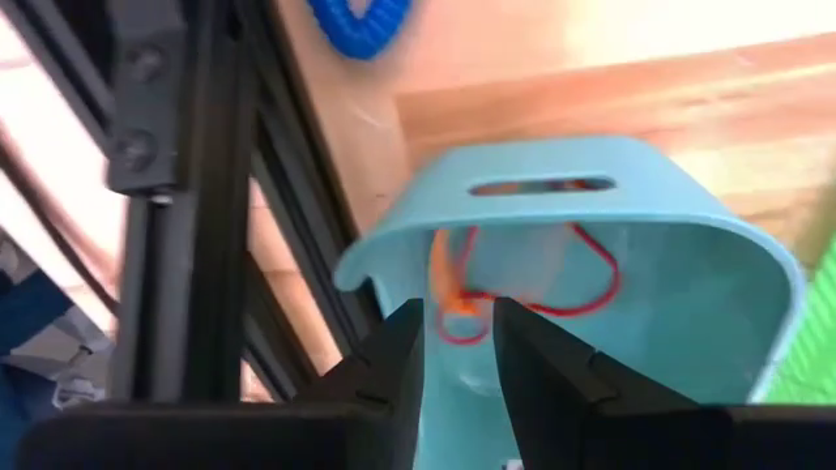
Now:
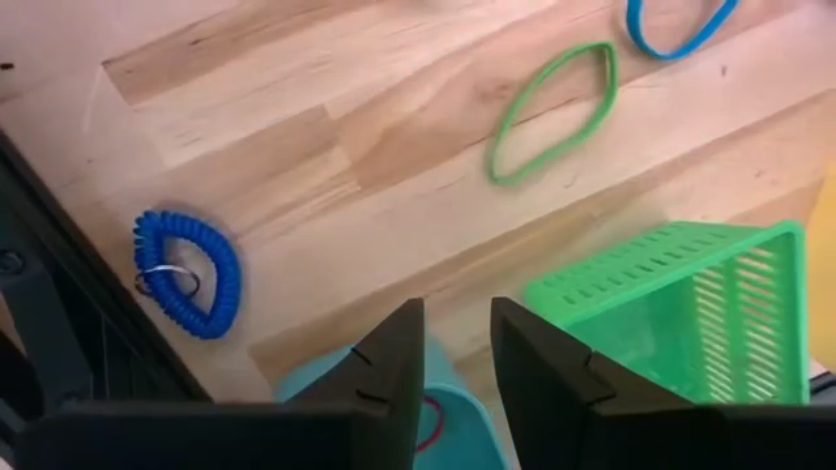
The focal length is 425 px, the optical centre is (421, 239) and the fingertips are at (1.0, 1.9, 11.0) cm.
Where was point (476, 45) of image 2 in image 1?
out of view
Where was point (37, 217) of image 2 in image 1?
out of view
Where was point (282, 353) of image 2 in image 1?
[437, 120]
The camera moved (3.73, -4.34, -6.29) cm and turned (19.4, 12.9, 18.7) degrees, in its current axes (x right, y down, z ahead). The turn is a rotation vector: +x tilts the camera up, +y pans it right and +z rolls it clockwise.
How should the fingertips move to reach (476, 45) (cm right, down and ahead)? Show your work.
In image 1: out of view, so can't triangulate
Depth by eye ≈ 17.7 cm
Right of the camera = (x - centre x) * depth / focal length = (476 - 421) * 17.7 / 425 = 2.3 cm
Down from the camera = (y - centre y) * depth / focal length = (45 - 239) * 17.7 / 425 = -8.1 cm
From the fingertips = (right, down, depth) - fingertips = (2.3, -8.1, 17.7) - (1.0, 1.9, 11.0) = (1.3, -10.0, 6.7) cm
Between the fingers? no
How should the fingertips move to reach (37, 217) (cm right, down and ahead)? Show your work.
In image 1: out of view, so can't triangulate
Depth by eye ≈ 16.3 cm
Right of the camera ≈ -15.0 cm
Down from the camera ≈ -0.8 cm
From the fingertips = (right, down, depth) - fingertips = (-15.0, -0.8, 16.3) - (1.0, 1.9, 11.0) = (-16.0, -2.7, 5.3) cm
Between the fingers? no
